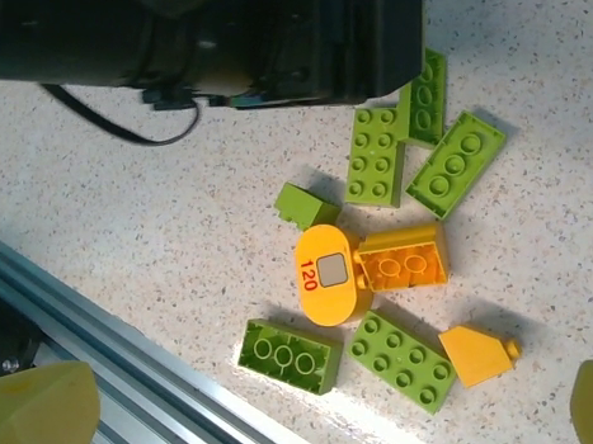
Of the lime green brick at pixel 420,107 and the wider green brick at pixel 300,359, how many sit further left in the photo than the wider green brick at pixel 300,359: one or none?

none

With y measured downward from the top of the image, whose center has the lower y number, the lime green brick at pixel 420,107 or the wider green brick at pixel 300,359?

the lime green brick

Suppose I rotate this shot 90° counterclockwise to make it portrait. Will the lime green brick at pixel 420,107 sit lower or higher in the frame than the wider green brick at pixel 300,359?

higher

Cropping away the upper part of the picture bit by bit, which of the wider green brick at pixel 300,359 or the lime green brick at pixel 420,107 is the last to remain?

the wider green brick

